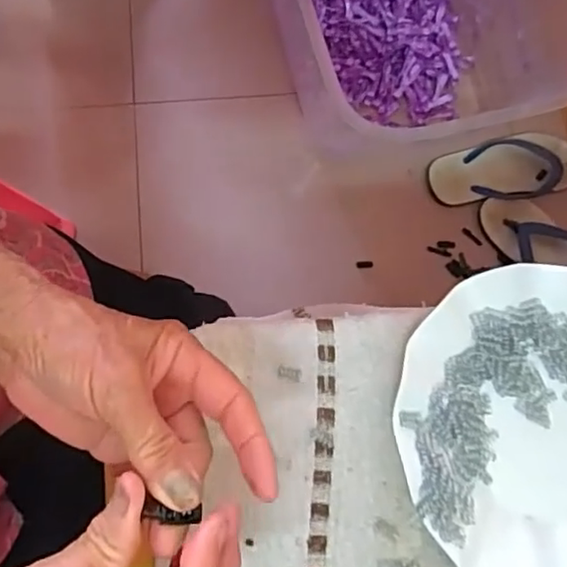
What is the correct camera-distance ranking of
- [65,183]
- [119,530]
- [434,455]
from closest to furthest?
[119,530] → [434,455] → [65,183]

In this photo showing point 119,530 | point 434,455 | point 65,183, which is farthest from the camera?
point 65,183

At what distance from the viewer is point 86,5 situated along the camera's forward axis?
2.795 ft

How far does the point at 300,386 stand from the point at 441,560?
0.123m

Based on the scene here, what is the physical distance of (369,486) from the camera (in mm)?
398

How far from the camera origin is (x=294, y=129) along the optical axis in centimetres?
91.2

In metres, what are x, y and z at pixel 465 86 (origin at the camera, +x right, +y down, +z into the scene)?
(0.291, -0.329, 0.959)

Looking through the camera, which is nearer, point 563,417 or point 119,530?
point 119,530

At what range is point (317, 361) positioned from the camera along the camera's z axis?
15.54 inches

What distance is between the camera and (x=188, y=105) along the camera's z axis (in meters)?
0.876

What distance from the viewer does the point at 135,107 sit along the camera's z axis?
853mm

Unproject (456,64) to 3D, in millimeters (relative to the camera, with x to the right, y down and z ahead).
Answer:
(267, -352, 914)

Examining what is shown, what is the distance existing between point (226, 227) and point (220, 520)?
0.700 m

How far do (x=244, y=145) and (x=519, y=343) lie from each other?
607 millimetres

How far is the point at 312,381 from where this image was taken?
0.395 meters

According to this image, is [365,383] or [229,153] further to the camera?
[229,153]

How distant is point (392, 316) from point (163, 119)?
60.3 cm

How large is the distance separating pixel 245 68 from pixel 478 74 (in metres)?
0.386

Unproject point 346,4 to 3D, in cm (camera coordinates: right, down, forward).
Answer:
(9.5, -42.9, 84.8)

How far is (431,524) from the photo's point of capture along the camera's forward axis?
379mm

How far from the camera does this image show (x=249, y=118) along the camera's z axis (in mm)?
899

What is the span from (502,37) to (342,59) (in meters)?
0.272
